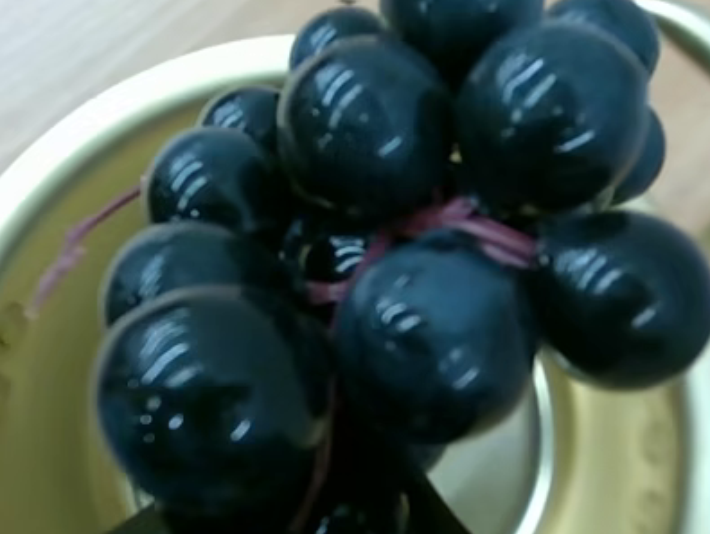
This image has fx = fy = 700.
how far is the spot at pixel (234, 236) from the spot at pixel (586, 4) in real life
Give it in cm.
6.3
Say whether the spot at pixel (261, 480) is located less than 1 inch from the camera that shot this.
no
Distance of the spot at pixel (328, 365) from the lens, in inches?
3.3
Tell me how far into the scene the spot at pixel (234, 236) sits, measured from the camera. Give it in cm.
9.2
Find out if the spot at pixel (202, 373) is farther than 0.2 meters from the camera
no
